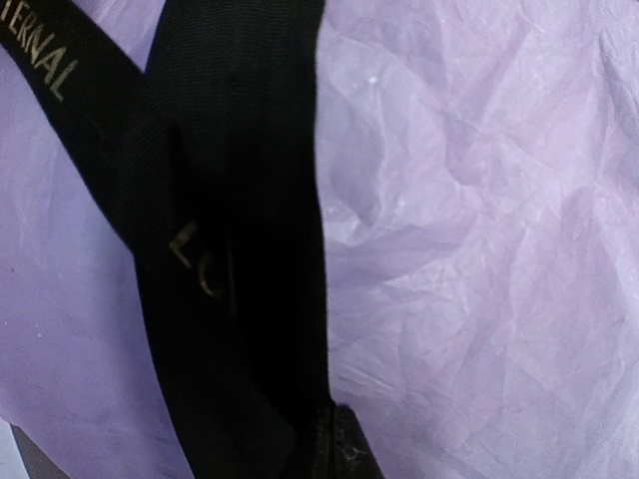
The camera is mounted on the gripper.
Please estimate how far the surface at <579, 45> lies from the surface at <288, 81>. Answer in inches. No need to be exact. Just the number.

3

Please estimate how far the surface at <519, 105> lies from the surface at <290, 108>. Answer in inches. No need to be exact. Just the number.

2

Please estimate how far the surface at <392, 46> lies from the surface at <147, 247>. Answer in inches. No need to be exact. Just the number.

3

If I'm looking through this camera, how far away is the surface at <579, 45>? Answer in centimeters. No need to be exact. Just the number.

5

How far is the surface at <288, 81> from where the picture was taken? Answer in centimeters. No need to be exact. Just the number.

7

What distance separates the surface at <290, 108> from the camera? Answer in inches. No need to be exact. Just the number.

3

